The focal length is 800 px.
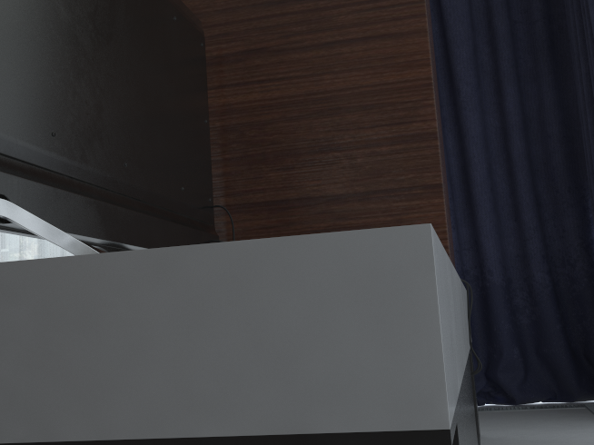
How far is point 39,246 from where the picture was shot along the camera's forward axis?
424 centimetres

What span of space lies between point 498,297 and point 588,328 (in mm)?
411

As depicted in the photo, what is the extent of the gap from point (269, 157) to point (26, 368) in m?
1.51

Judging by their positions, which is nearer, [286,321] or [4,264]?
[286,321]

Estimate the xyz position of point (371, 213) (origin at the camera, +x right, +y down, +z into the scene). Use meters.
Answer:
(0.20, -0.02, 2.21)

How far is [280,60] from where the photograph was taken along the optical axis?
2311mm

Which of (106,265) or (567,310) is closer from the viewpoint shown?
(106,265)

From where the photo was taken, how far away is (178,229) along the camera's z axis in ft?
5.99

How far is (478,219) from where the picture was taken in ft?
12.3

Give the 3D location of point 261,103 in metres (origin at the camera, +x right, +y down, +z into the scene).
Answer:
(-0.10, -0.34, 2.31)

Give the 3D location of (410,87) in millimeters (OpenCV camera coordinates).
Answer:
(313, -374, 2220)

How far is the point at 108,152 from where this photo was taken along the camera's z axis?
59.8 inches

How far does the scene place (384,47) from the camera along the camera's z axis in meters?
2.25

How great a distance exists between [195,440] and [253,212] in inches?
59.8

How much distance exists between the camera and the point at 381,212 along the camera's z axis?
2.20 meters

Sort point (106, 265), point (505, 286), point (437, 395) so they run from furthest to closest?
point (505, 286)
point (106, 265)
point (437, 395)

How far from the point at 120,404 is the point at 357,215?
1.47 meters

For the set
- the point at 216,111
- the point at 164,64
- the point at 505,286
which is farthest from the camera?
the point at 505,286

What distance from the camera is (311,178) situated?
2.25 metres

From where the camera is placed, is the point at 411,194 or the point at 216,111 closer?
the point at 411,194

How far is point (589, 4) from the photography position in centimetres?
318

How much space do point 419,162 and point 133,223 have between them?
0.91 m

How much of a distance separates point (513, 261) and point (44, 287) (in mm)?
3210
